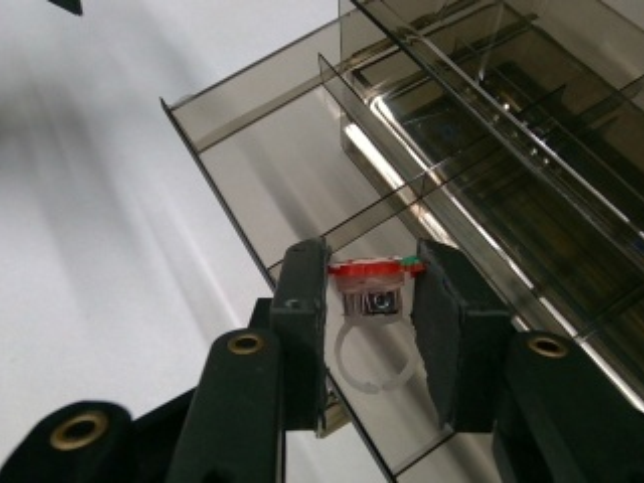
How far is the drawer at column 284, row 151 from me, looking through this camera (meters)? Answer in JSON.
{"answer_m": 0.269}
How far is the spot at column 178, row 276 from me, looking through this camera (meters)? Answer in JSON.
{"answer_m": 0.238}
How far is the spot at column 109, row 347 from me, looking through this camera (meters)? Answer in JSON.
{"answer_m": 0.223}
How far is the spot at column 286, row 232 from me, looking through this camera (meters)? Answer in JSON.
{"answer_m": 0.245}
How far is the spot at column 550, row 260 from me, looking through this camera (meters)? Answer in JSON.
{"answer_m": 0.209}
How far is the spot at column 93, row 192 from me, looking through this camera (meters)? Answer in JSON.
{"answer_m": 0.266}
